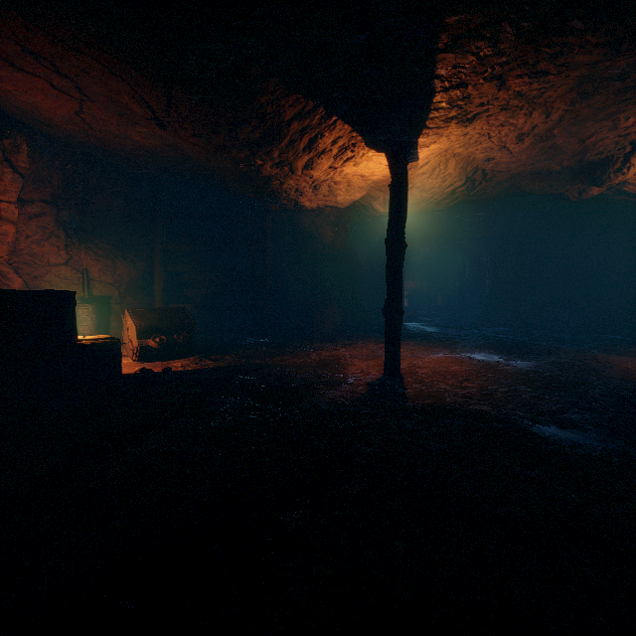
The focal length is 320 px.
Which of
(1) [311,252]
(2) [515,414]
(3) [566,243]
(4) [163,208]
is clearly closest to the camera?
(2) [515,414]

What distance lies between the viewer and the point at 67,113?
6059 millimetres

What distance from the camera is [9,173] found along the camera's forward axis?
6.95 m

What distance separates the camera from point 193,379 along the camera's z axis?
626 centimetres

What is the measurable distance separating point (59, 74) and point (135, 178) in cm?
504

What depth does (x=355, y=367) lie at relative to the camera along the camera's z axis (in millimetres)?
7453

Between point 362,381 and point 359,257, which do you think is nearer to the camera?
point 362,381

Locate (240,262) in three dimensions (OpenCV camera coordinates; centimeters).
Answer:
(-304, -218, 1255)

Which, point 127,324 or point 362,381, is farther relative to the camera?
point 127,324

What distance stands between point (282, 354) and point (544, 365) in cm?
638

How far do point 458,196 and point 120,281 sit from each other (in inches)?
439

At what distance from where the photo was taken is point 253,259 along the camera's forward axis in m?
11.0

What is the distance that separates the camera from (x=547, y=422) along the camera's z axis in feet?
14.5

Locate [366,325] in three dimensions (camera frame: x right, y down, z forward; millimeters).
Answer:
(2223, 344, 14664)

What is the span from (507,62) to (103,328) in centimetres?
1149

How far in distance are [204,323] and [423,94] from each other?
9939mm

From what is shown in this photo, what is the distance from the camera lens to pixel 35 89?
528 cm

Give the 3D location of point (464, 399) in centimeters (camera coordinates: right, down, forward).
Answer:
(237, 132, 513)

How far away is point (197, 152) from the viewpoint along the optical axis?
21.4ft

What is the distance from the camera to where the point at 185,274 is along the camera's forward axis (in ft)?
35.2

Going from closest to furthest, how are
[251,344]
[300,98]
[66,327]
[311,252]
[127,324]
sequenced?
[300,98] → [66,327] → [127,324] → [251,344] → [311,252]

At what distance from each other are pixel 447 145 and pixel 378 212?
3883 millimetres

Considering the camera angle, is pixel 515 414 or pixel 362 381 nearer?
pixel 515 414
